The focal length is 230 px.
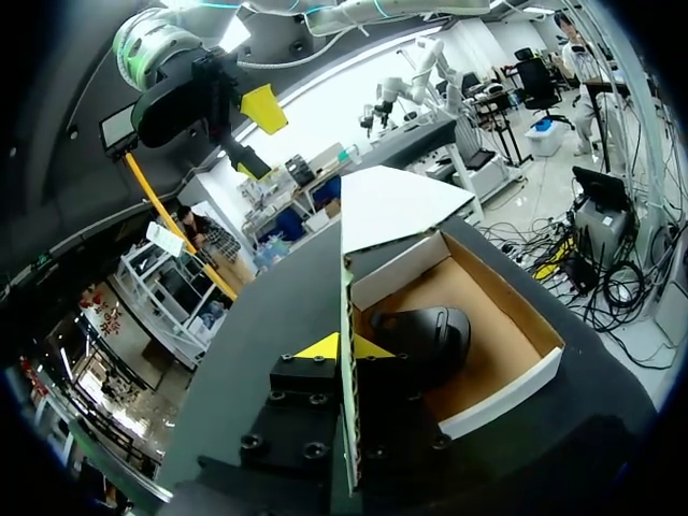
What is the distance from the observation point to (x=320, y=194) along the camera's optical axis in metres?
4.40

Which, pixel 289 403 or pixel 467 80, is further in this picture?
pixel 467 80

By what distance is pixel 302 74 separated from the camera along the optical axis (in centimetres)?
348.5

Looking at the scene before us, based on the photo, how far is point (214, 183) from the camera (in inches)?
175.01

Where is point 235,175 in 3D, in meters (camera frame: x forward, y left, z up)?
(4.567, 2.515, 1.757)

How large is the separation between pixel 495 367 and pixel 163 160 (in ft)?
17.77

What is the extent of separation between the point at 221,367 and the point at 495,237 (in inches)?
61.00

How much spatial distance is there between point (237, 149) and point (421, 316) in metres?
0.25

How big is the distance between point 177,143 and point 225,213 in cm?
199.6

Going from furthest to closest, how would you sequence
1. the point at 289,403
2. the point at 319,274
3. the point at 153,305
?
the point at 153,305
the point at 319,274
the point at 289,403

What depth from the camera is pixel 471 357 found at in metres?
0.14

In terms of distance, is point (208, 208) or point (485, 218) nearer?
point (485, 218)

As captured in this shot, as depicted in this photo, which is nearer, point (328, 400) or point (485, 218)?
point (328, 400)

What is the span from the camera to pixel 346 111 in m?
4.10

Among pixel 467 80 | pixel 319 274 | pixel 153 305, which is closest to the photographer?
pixel 319 274

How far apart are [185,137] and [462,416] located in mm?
5490

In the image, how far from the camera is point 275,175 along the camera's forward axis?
459.0 cm

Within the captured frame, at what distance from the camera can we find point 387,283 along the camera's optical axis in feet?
0.87

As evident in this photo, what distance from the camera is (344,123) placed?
165.32 inches

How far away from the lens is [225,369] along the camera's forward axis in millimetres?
369

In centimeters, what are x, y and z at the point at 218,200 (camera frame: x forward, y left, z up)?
(432.0, 277.1, 113.5)

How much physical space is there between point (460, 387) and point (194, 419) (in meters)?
0.46

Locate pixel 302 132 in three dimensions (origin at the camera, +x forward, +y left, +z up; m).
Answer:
(4.255, 0.908, 2.521)
